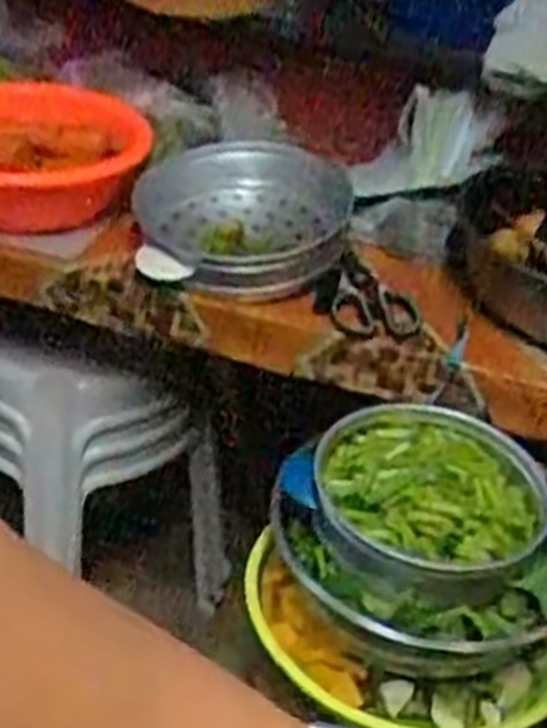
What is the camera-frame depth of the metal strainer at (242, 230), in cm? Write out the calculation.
Opposite edges: (131, 211), (352, 211)
True span across the view ≈ 24.3 cm
Span in pixels = 352 - 131 = 221 px
Focal length ≈ 1070 px
Distance from the camera = focal length × true span / span in pixels = 1070 × 24.3 / 221 = 117.7 cm
